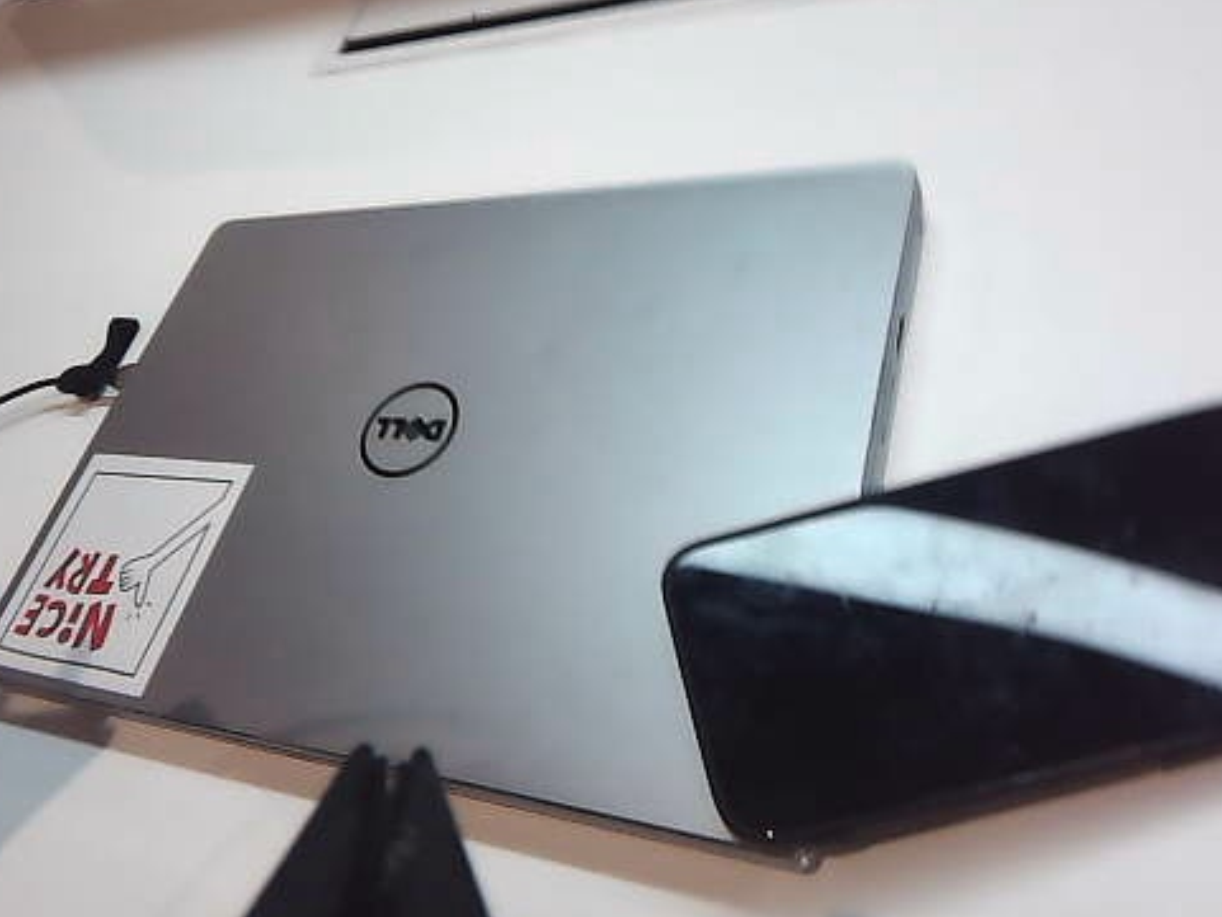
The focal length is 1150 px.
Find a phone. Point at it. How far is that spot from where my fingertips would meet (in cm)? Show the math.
Where the fingertips would meet: at (397, 798), depth: about 9.6 cm
Phone: at (923, 656), depth: about 27.9 cm
Forward = object depth - fingertip depth = 27.9 - 9.6 = 18.3 cm
Right of the fingertips: about 11.0 cm
Down from the fingertips: about 3.7 cm
Distance = sqrt(forward^2 + right^2 + down^2) = sqrt(18.3^2 + 11.0^2 + 3.7^2) = 21.7 cm
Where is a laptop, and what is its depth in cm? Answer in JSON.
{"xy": [397, 473], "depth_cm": 40.2}
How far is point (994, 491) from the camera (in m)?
0.299
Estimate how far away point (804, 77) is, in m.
0.468
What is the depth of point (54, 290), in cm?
62.2
